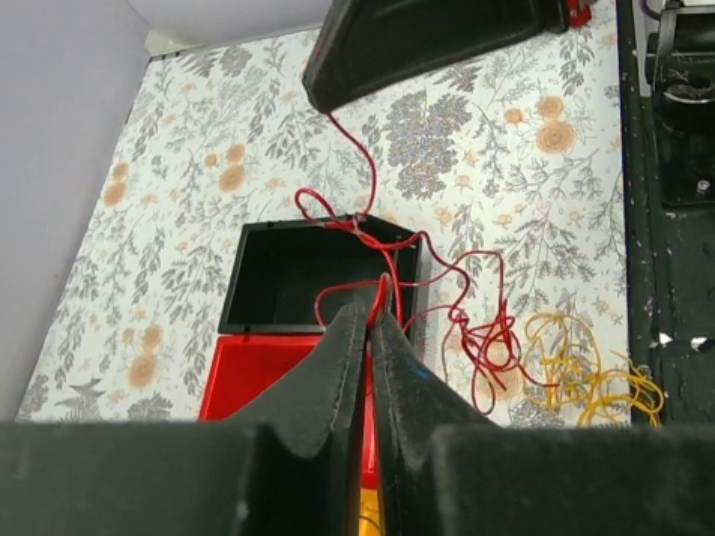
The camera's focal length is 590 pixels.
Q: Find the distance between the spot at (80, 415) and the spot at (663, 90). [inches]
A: Around 27.6 inches.
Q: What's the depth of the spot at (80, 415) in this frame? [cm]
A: 70.3 centimetres, roughly.
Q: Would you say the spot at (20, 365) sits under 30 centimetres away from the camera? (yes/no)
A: no
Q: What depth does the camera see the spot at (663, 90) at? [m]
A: 0.472 metres or so.
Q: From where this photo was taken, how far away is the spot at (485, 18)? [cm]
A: 19.2 centimetres from the camera.
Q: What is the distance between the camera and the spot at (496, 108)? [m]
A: 0.651 metres from the camera.
